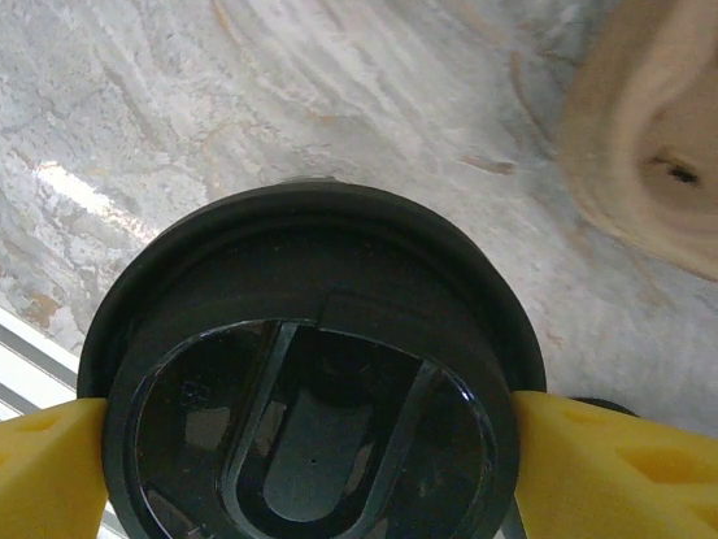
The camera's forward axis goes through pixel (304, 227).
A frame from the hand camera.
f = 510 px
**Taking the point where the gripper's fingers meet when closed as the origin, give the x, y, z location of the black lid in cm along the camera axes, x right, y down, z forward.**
(0.2, -1.4, -0.8)

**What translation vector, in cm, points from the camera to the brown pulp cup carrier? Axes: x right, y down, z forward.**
(9.9, -2.8, 14.9)

